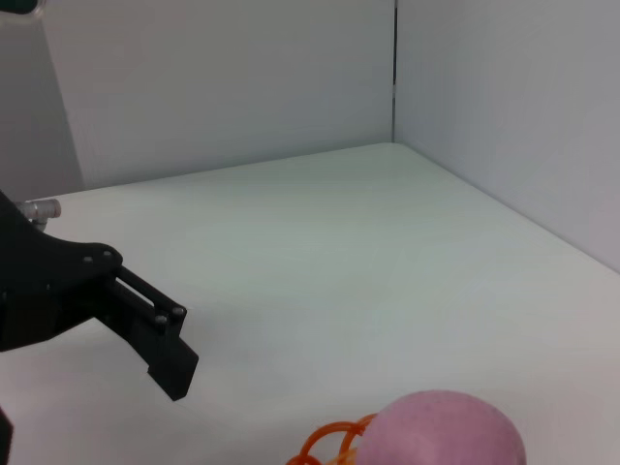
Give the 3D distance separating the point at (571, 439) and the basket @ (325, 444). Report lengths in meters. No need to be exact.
I'd say 0.13 meters.
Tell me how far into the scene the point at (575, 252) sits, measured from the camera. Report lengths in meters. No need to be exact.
Approximately 0.50 meters.
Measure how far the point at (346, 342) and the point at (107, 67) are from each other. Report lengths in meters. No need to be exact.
Somewhere around 0.43 meters.
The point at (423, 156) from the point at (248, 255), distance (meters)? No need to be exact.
Roughly 0.30 meters in a straight line.
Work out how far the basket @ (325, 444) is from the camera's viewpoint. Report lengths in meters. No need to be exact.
Around 0.32 meters.
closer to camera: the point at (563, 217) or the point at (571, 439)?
It looks like the point at (571, 439) is nearer.
